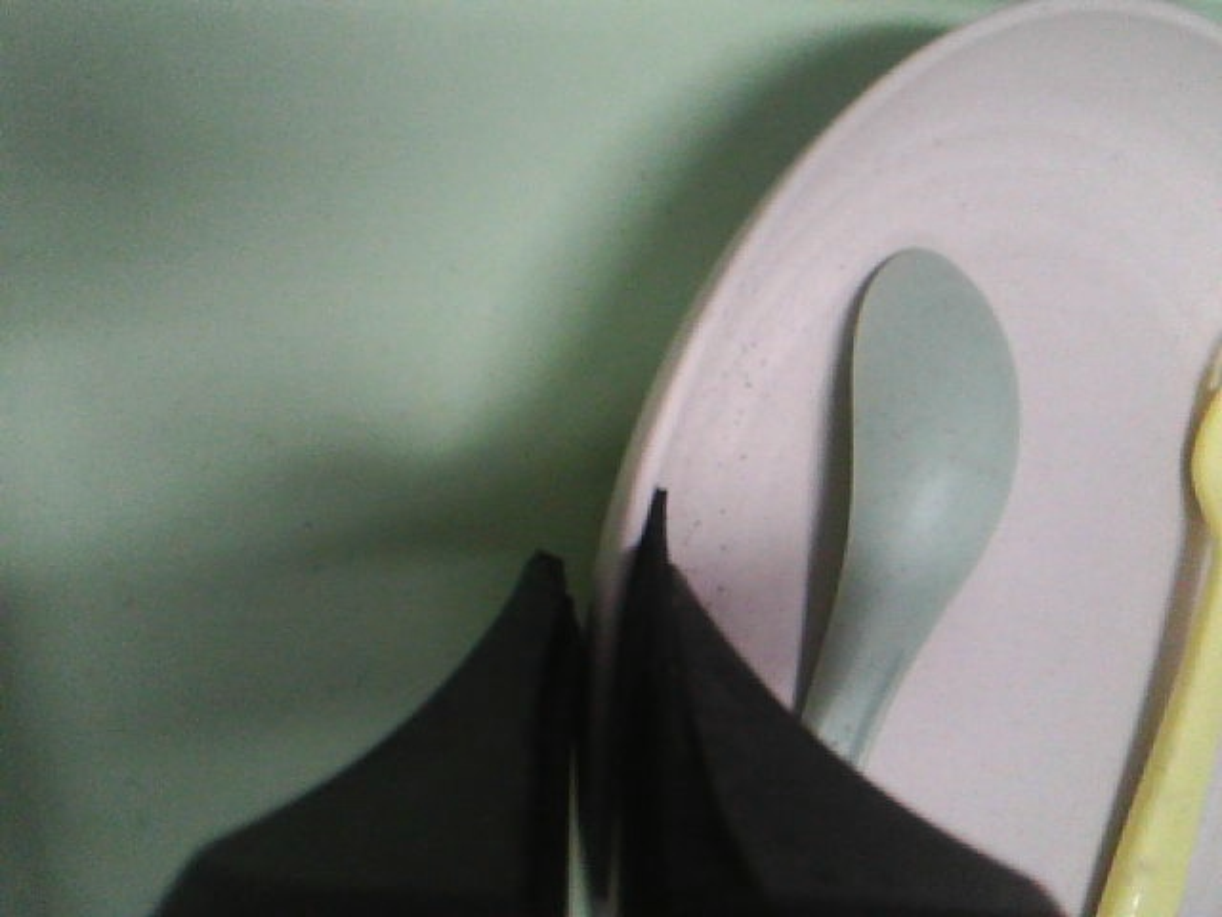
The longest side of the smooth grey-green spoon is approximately 7.9 centimeters.
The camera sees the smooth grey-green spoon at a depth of 17.0 centimeters.
